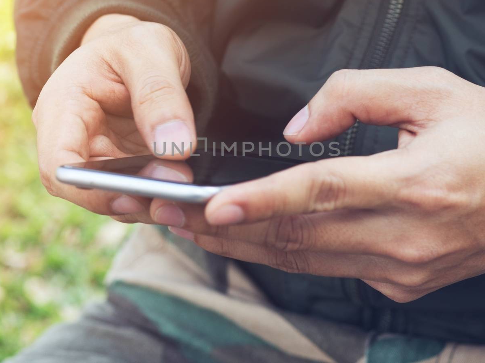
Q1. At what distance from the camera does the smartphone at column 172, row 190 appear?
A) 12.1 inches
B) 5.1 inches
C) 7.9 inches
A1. A)

